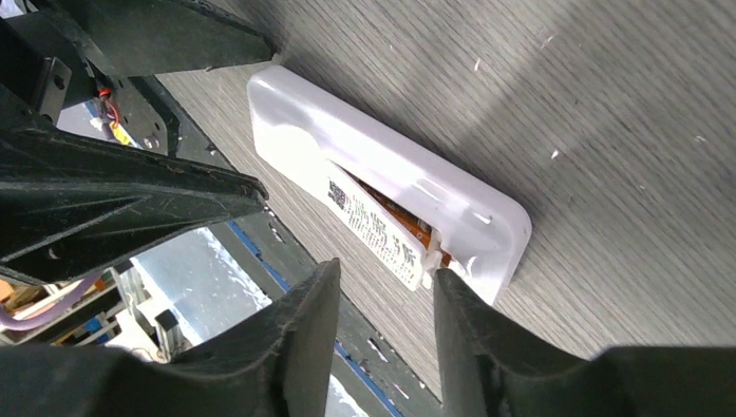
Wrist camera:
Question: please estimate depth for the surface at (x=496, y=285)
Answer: 5.9 inches.

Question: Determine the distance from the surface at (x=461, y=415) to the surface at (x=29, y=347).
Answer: 2.8 inches.

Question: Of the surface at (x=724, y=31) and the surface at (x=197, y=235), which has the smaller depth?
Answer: The surface at (x=724, y=31).

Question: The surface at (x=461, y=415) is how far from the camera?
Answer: 3.4 inches.

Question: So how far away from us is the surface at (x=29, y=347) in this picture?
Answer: 1.4 inches.

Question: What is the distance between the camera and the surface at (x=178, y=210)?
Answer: 6.2 inches.

